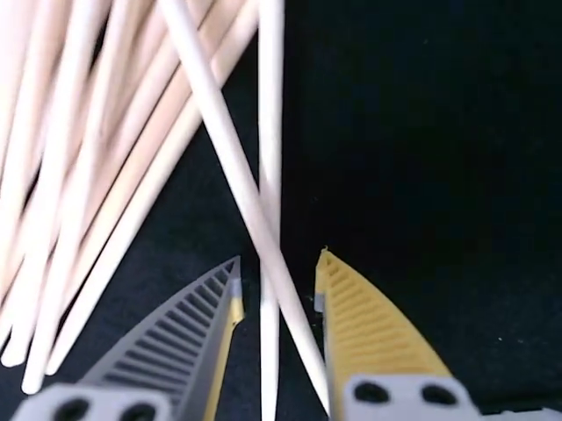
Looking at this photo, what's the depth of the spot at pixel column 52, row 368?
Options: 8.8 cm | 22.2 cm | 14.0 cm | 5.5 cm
14.0 cm

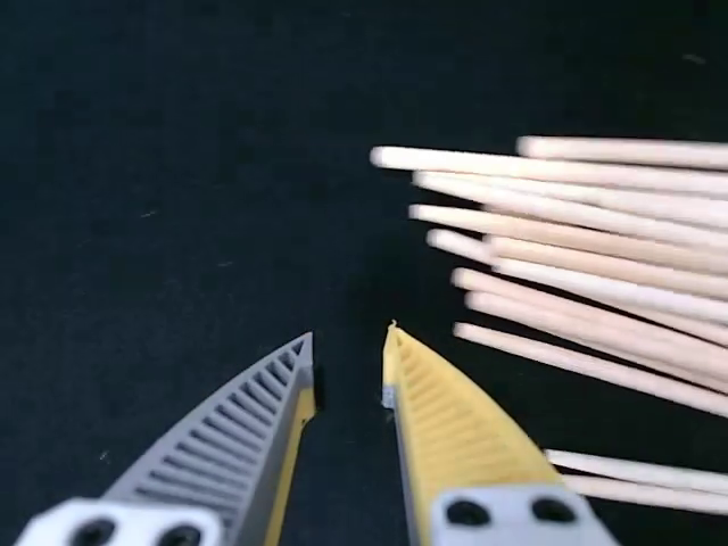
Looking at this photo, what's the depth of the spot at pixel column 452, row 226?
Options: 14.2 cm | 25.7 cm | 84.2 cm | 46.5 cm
14.2 cm

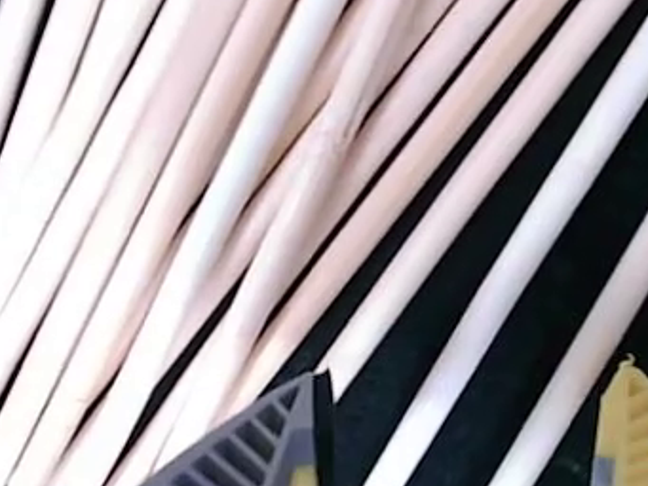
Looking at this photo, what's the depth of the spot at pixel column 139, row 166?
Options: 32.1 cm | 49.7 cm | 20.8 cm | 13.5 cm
13.5 cm

